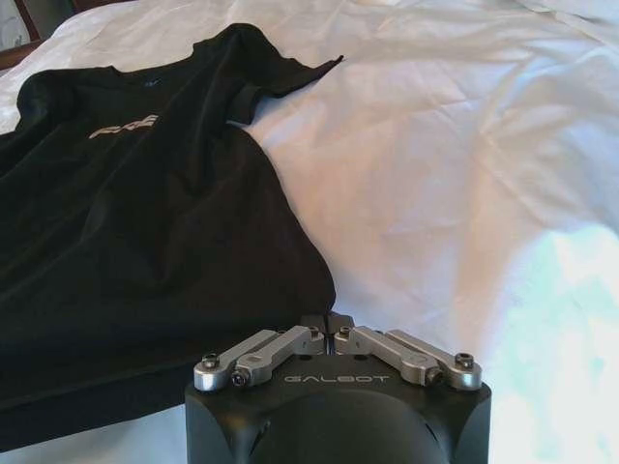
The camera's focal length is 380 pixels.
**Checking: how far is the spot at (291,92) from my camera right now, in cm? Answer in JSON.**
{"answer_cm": 46.9}

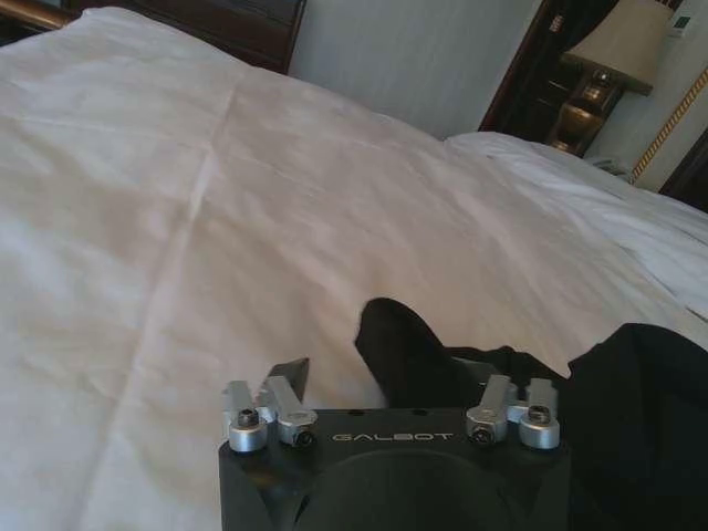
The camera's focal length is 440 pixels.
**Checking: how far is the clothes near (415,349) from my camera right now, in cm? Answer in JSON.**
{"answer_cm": 23.8}

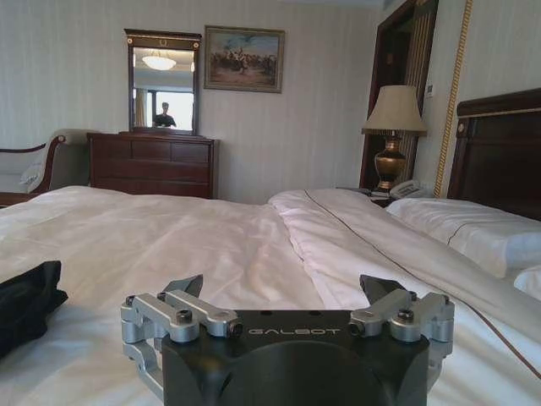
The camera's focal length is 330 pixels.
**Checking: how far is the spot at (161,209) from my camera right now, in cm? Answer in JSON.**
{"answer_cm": 131.9}

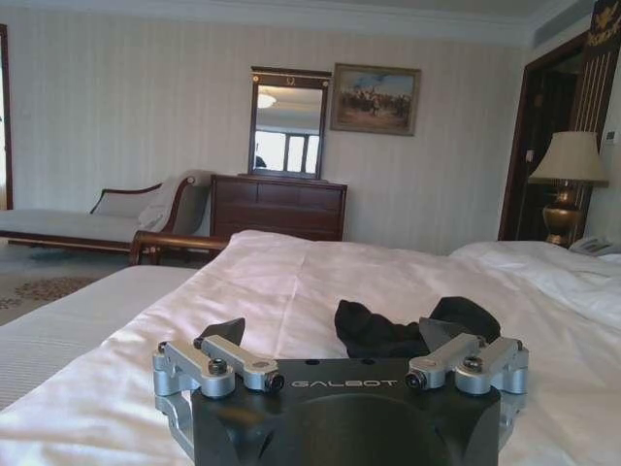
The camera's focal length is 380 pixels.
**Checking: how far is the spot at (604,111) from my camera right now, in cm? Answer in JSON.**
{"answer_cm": 245.2}

